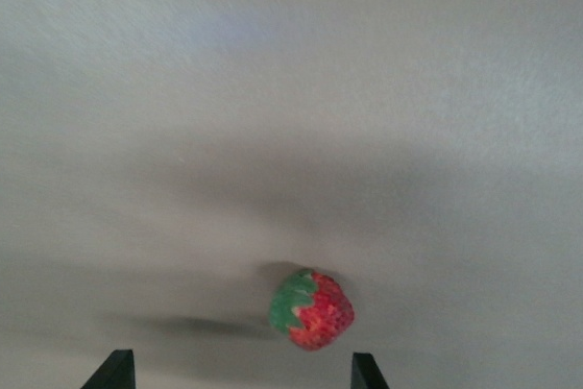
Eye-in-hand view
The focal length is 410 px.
Prompt: Quick check: width of the strawberry?
Options: 32 mm | 17 mm | 9 mm | 59 mm
Response: 32 mm

